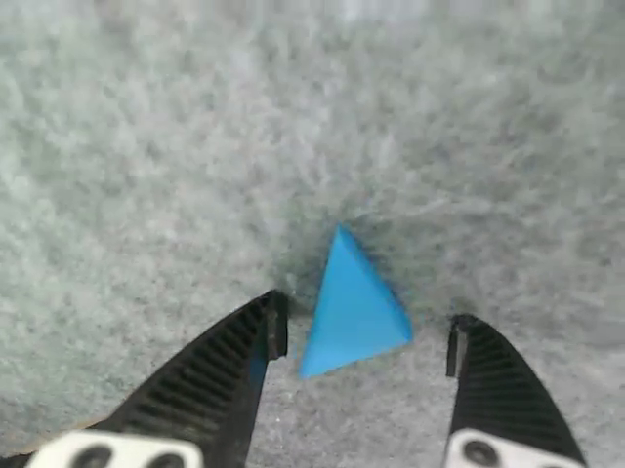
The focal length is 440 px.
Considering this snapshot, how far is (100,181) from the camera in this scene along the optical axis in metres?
0.10

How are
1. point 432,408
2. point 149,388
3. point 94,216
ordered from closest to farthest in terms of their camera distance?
point 149,388 → point 94,216 → point 432,408

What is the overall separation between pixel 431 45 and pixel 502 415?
0.231 feet

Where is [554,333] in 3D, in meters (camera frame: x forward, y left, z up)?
(0.118, -0.062, -0.027)

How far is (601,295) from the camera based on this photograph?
0.358 ft

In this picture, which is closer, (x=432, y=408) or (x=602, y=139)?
(x=602, y=139)

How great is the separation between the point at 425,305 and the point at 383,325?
0.53 inches

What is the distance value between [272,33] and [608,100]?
65mm

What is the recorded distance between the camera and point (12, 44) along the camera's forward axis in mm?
88

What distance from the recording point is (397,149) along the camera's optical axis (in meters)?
0.09

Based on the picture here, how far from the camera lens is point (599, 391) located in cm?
12.9

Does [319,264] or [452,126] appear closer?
[452,126]

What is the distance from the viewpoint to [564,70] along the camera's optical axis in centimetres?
8.2

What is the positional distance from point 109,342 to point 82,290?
0.85 inches

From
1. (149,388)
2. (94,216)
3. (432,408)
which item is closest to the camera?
(149,388)

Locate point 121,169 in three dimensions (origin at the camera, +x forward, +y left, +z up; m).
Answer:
(0.103, 0.046, 0.015)

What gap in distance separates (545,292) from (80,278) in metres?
0.12

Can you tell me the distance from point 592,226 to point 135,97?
4.06 inches

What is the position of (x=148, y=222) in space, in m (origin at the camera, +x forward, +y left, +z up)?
(0.111, 0.043, 0.003)

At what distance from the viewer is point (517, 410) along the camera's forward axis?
8.4 cm

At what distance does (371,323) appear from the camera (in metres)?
0.11

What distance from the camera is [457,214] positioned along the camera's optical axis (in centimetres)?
10.1
